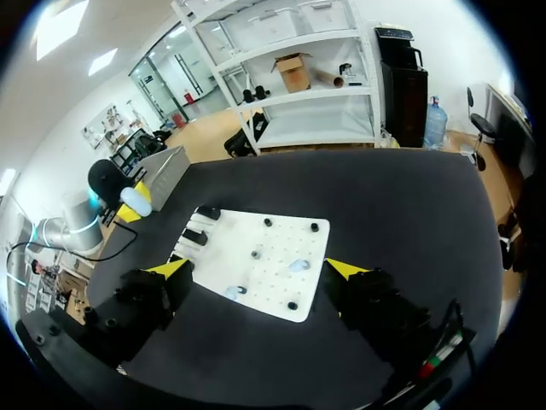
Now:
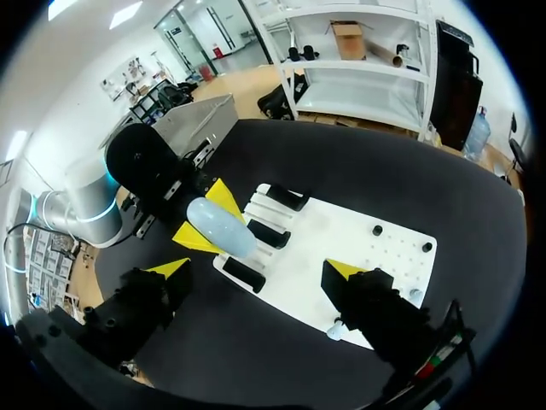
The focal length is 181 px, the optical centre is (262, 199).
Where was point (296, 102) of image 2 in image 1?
[257, 140]
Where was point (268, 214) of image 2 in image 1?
[199, 226]
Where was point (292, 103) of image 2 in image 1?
[253, 142]
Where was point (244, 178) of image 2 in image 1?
[189, 205]
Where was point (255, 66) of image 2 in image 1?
[223, 108]
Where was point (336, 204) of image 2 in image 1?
[243, 211]
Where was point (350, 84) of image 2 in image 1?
[305, 114]
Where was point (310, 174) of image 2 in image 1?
[229, 195]
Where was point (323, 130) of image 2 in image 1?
[244, 161]
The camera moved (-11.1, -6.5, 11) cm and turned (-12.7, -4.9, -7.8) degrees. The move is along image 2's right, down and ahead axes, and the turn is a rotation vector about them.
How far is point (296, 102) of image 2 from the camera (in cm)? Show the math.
In image 1: (257, 140)
Lens distortion: too large to triangulate
Depth by eye: about 145.4 cm
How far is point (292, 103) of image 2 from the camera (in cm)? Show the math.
In image 1: (253, 142)
Lens distortion: too large to triangulate
Depth by eye: about 142.5 cm
